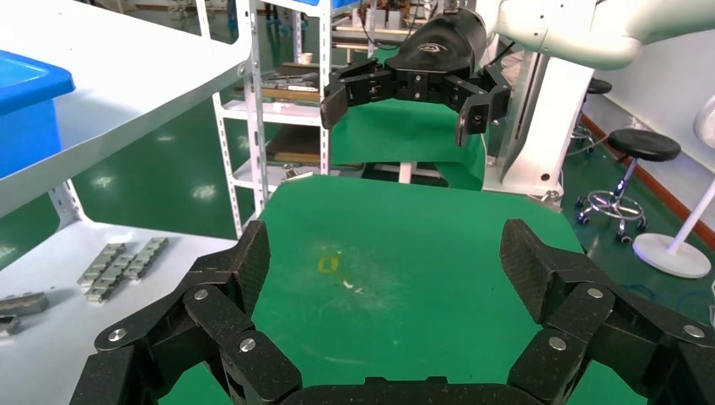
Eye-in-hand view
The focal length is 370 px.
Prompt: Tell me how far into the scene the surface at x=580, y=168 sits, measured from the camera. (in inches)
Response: Approximately 117.7in.

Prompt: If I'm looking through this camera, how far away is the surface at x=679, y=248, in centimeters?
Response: The surface at x=679, y=248 sits about 211.6cm away.

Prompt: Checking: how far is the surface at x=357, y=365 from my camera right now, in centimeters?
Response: 46.3cm, roughly.

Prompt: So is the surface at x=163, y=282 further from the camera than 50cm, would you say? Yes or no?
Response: Yes

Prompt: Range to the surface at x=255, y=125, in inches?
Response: 27.0in or so.

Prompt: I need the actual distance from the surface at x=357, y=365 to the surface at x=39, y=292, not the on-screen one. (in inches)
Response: Best guess: 24.3in.

